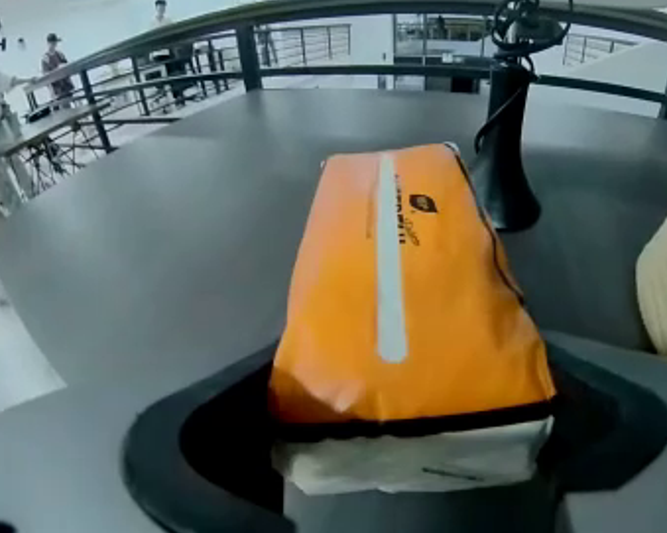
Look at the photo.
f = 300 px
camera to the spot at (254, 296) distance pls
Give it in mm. about 236mm
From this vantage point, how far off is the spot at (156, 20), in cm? about 349.1cm
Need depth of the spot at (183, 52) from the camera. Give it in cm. about 357.9cm
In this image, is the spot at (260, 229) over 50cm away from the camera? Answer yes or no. no
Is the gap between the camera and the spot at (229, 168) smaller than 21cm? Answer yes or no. no
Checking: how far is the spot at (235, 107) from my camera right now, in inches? about 28.0in
